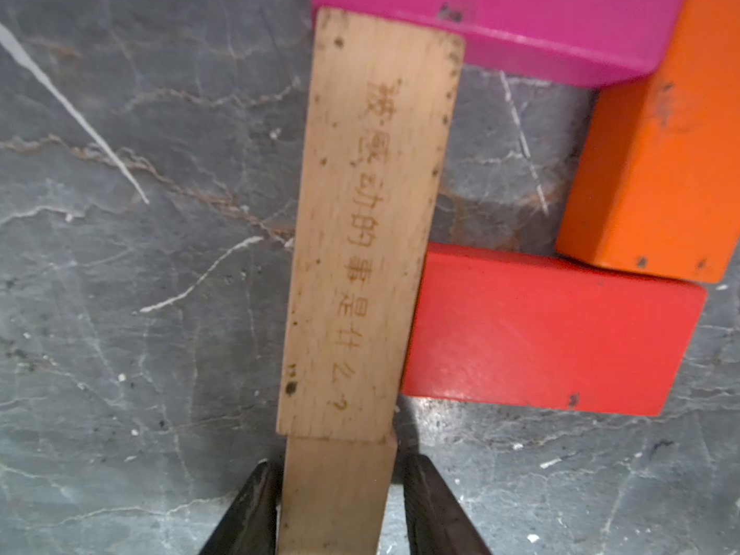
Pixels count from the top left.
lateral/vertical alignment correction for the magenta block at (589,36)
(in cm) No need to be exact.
right 4 centimetres, up 10 centimetres

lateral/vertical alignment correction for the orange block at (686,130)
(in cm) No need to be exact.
right 6 centimetres, up 8 centimetres

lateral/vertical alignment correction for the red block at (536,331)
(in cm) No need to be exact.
right 4 centimetres, up 5 centimetres

